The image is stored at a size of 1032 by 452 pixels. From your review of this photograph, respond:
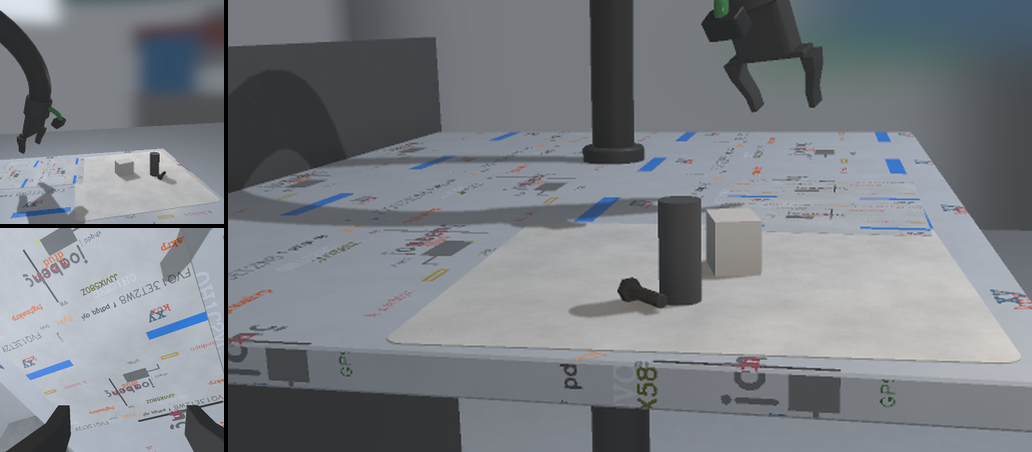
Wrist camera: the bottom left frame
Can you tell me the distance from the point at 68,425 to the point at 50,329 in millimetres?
123

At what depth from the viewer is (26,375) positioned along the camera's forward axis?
0.259 metres

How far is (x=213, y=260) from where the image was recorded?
0.548 ft

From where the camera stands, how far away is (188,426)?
0.118 metres

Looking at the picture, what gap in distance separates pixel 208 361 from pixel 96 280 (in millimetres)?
139

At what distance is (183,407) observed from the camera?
0.263 meters

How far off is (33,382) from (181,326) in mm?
186

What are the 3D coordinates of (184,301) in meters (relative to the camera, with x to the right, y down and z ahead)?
(0.063, -0.034, 0.186)

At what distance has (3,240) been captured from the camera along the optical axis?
17.4cm

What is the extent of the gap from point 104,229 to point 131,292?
54 mm

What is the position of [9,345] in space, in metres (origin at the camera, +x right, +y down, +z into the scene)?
(-0.112, 0.006, 0.236)

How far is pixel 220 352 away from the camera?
21.4 centimetres

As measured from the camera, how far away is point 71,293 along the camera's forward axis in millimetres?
194

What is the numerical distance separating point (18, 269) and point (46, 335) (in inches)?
2.70

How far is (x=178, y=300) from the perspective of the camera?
187 millimetres

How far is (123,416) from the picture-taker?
284mm

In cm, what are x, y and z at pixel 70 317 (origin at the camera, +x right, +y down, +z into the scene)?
(-4.0, -2.2, 20.8)
